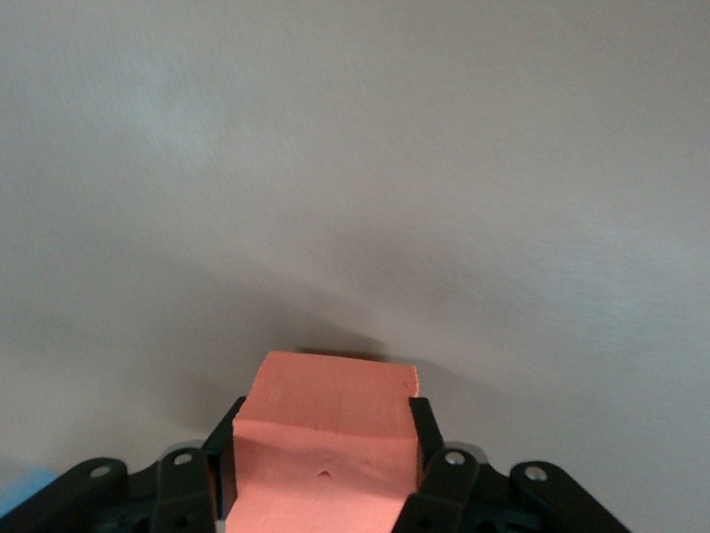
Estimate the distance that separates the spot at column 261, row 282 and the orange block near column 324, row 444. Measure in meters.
0.090 m
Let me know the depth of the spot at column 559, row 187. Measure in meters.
0.189 m
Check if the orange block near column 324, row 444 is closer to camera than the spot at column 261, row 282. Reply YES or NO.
YES
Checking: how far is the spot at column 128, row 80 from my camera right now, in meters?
0.183 m
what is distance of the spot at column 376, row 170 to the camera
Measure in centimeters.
18.8 cm
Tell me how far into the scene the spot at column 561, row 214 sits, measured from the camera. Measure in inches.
7.5 in
